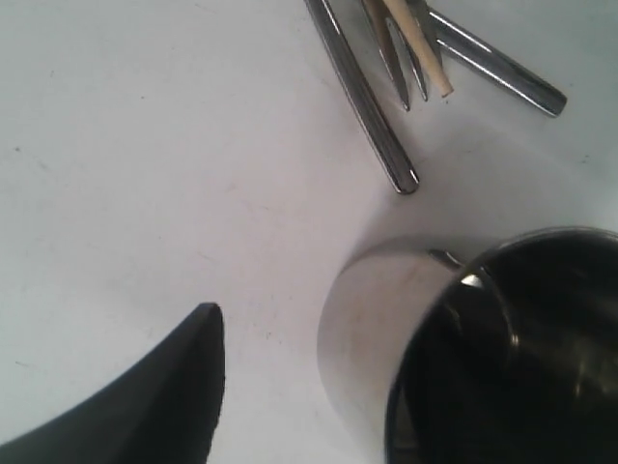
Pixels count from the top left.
by how far is the chopstick seen at (x=435, y=70) above or below the gripper axis in the wrist cam image 6.0 centimeters up
Going 20 centimeters along the direction the fingers point: short of the chopstick seen at (x=435, y=70) still? True or false? false
I need to line up with the chopstick seen at (x=435, y=70). How far sideways? 4.1 centimeters to the right
